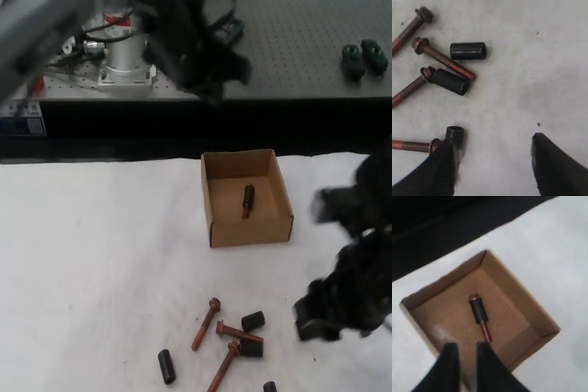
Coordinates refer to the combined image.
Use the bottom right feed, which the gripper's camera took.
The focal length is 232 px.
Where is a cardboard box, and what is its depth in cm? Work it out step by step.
Position in the image: (521, 302)
Endpoints: (444, 275), (516, 366)
Size in pixels = sqrt((516 - 444)^2 + (366 - 275)^2) = 116 px
Real size: about 16.9 cm
Distance from the camera = focal length * real size / size in pixels = 232 * 16.9 / 116 = 33.8 cm
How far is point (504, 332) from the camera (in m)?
0.37
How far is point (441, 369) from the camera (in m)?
0.09
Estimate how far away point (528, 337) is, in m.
0.38
